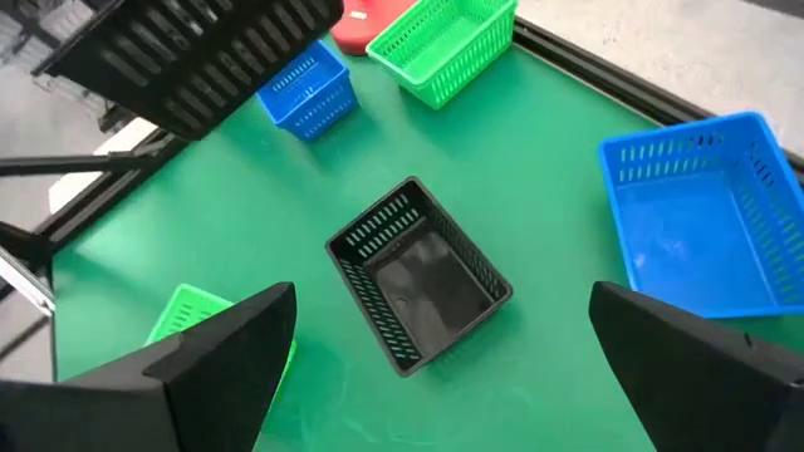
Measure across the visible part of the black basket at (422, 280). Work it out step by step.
Real size ≈ 14.7 cm
Edge pixels: (363, 212), (459, 336)
Apparent size = sqrt((459 - 363)^2 + (336 - 212)^2) = 157 px
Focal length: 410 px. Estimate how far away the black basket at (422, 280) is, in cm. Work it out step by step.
Distance from the camera = focal length * real size / apparent size = 410 * 14.7 / 157 = 38.4 cm
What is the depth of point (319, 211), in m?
0.49
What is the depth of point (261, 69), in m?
0.17
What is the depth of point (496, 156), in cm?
43.5
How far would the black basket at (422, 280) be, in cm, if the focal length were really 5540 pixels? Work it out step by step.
Distance from the camera = focal length * real size / apparent size = 5540 * 14.7 / 157 = 518.7 cm
